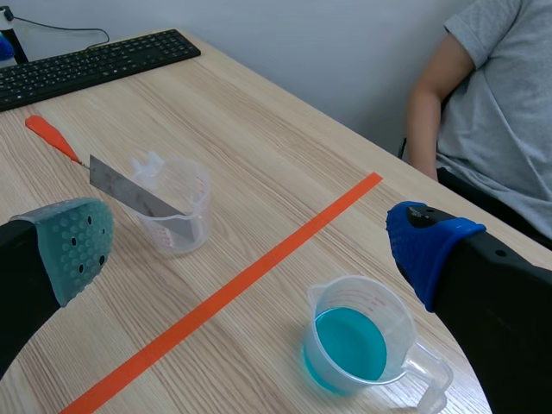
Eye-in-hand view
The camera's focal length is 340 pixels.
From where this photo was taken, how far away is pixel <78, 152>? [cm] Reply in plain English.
From the lens, pixel <78, 152> is about 51.7cm away.
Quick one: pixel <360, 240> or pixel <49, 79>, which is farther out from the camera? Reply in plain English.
As for pixel <49, 79> and pixel <360, 240>, the farther away is pixel <49, 79>.
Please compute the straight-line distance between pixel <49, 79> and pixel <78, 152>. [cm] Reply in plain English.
A string stretched from pixel <49, 79> to pixel <78, 152> would measure 20.7cm.
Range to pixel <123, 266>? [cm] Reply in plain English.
The depth of pixel <123, 266> is 39.8cm.
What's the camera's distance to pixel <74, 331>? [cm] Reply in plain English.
Pixel <74, 331> is at a depth of 34.4cm.
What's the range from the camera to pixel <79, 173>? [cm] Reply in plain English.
Looking through the camera, pixel <79, 173> is about 48.8cm away.
